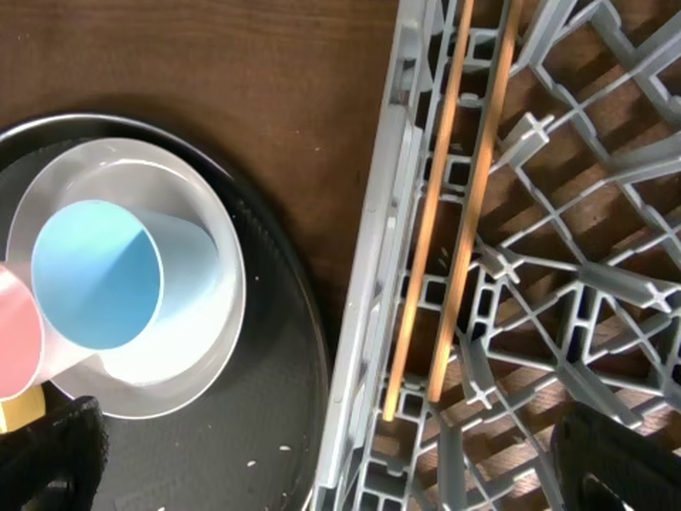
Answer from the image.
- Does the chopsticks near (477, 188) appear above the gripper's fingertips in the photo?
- Yes.
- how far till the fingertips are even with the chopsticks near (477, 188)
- About 0.166 m along the axis.
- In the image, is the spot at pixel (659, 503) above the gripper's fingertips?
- No.
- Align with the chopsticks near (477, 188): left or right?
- Confirmed: right.
